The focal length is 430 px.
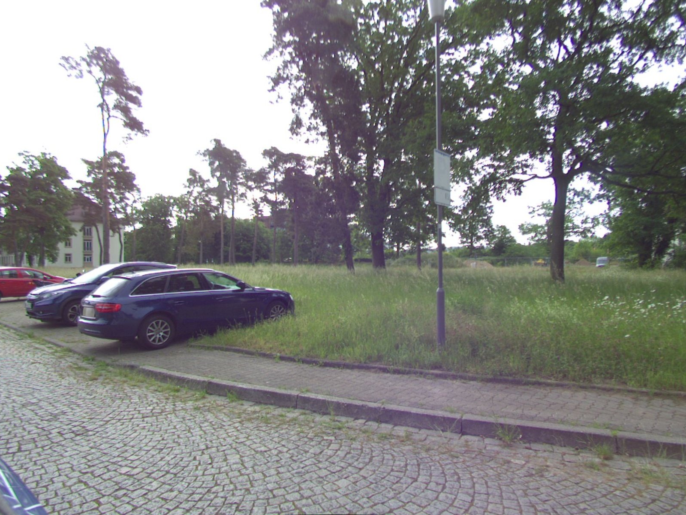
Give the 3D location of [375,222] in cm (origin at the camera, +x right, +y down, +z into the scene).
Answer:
(243, -256, 3246)

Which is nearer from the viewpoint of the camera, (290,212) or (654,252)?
(654,252)

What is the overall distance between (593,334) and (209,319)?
6695 mm

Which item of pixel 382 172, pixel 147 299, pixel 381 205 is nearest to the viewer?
pixel 147 299

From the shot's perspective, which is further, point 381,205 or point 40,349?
point 381,205

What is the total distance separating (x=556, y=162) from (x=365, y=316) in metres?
16.4

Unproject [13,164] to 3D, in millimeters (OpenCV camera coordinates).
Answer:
(-49282, -13513, 63352)

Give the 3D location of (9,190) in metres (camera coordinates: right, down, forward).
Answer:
(-40.86, -7.92, 51.80)

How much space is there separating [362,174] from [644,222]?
25.9 metres

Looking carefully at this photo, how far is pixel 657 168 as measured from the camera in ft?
59.8

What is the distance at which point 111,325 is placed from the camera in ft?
24.0

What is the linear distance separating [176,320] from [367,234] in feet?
83.2

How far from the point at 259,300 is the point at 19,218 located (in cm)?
7198

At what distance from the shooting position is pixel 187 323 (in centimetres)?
825

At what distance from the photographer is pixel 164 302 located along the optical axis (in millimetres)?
7990

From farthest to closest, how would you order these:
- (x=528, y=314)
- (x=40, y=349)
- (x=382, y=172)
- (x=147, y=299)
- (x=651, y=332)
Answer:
1. (x=382, y=172)
2. (x=40, y=349)
3. (x=147, y=299)
4. (x=528, y=314)
5. (x=651, y=332)

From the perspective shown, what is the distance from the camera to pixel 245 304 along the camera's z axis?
920 centimetres

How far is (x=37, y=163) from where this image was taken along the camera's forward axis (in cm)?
6218

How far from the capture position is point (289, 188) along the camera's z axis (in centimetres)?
6612

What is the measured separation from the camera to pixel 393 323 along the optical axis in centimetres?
725

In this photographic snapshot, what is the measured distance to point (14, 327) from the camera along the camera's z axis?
37.0 feet

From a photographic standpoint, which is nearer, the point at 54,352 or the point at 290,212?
the point at 54,352

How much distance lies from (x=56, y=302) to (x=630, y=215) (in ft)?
150
